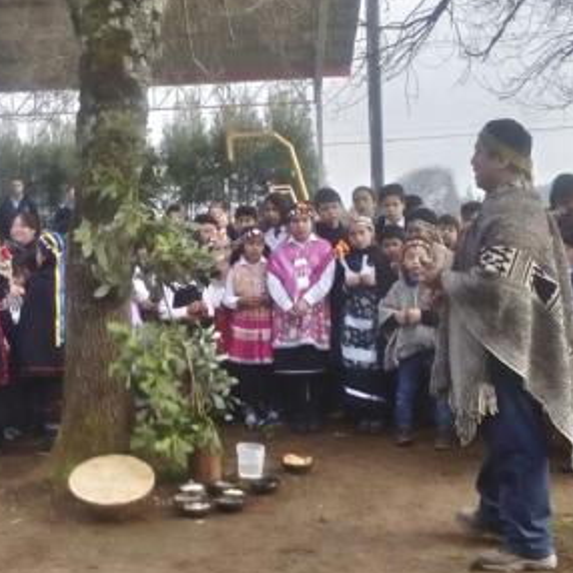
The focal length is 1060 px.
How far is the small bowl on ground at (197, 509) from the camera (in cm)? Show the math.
Edges: (177, 508), (212, 508)
Actual size ~ 21.1 cm
Size in the image = 212 - 177 = 35 px
Distance = focal length * actual size / size in the image = 1060 * 21.1 / 35 = 639.0 cm
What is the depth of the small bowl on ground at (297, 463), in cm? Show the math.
Edges: (280, 459), (312, 465)
Actual size ~ 22.0 cm
Size in the image = sqrt((312 - 280)**2 + (465 - 459)**2) = 33 px
Distance = focal length * actual size / size in the image = 1060 * 22.0 / 33 = 706.7 cm
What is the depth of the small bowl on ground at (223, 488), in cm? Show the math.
Edges: (205, 490), (245, 491)
Actual size ~ 24.5 cm
Size in the image = sqrt((245 - 205)**2 + (491 - 490)**2) = 40 px
Distance = focal length * actual size / size in the image = 1060 * 24.5 / 40 = 649.2 cm
